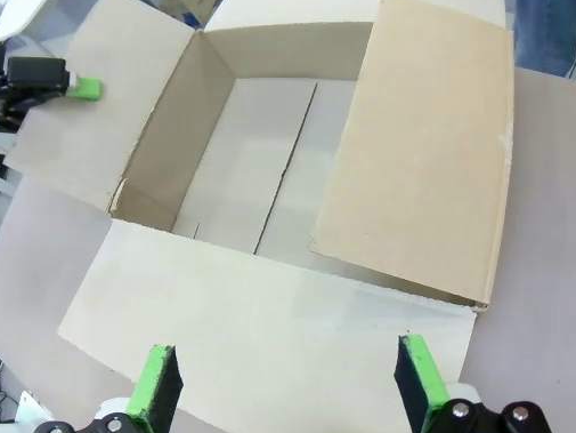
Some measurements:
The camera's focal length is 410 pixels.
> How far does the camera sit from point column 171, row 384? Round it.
0.12 metres
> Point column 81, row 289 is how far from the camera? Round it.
0.36 metres
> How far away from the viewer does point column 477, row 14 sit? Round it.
0.33 metres
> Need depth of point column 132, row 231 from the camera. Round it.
0.37 metres
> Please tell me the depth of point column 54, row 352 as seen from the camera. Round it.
0.48 metres
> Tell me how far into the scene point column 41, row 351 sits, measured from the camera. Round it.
0.49 metres
